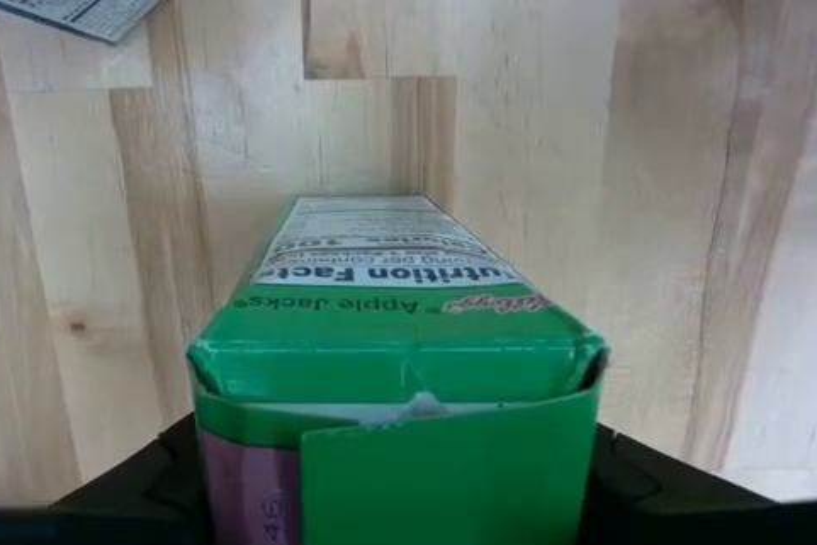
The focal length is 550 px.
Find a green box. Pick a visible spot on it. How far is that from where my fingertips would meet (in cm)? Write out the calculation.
Where the fingertips would meet: at (382, 399), depth: about 10.9 cm
Green box: at (396, 372), depth: about 5.5 cm
Forward = object depth - fingertip depth = 5.5 - 10.9 = -5.4 cm
Right of the fingertips: about -0.4 cm
Down from the fingertips: about -1.2 cm
Total distance = sqrt(forward^2 + right^2 + down^2) = sqrt((-5.4)^2 + (-0.4)^2 + (-1.2)^2) = 5.5 cm
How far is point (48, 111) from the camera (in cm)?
16.1
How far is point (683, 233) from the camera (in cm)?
16.8
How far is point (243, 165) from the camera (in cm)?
16.4
